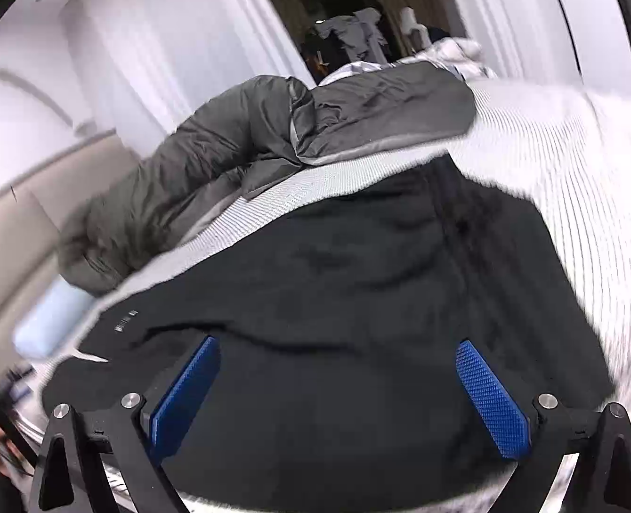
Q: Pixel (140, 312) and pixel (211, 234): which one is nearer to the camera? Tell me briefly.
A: Pixel (140, 312), it seems.
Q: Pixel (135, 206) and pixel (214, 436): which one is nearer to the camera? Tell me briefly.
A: Pixel (214, 436), it seems.
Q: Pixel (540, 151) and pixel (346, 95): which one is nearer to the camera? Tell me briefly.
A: Pixel (540, 151), it seems.
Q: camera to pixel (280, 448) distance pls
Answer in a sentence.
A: I'd say 6.5 inches.
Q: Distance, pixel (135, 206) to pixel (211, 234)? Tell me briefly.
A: Estimated: 10.3 inches.
